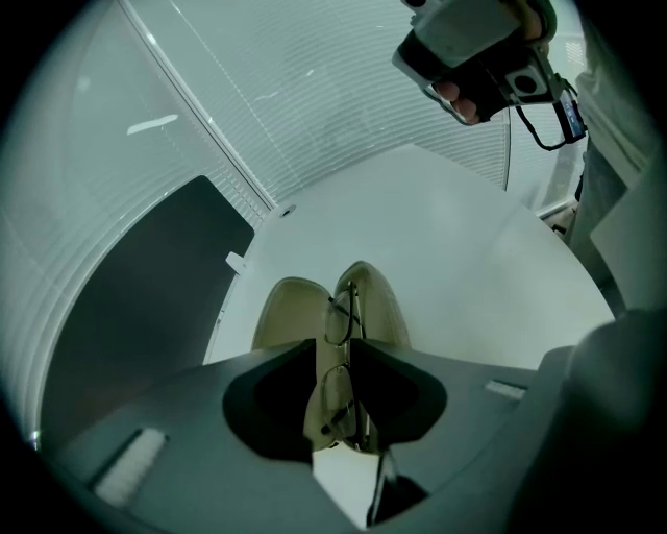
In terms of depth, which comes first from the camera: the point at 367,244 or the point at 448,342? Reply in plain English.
Looking at the point at 367,244 and the point at 448,342, the camera sits closer to the point at 448,342.
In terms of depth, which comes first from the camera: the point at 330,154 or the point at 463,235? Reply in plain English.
Looking at the point at 330,154 and the point at 463,235, the camera sits closer to the point at 463,235.
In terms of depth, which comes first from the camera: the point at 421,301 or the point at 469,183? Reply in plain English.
Looking at the point at 421,301 and the point at 469,183, the camera sits closer to the point at 421,301.
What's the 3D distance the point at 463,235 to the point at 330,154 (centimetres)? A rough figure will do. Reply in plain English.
As the crow flies, the point at 463,235 to the point at 330,154 is 51 centimetres.
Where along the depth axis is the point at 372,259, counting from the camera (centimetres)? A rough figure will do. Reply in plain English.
In this image, the depth of the point at 372,259 is roughly 21 centimetres.
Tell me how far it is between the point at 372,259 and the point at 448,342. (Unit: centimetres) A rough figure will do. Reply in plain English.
Taking depth into account, the point at 372,259 and the point at 448,342 are 14 centimetres apart.
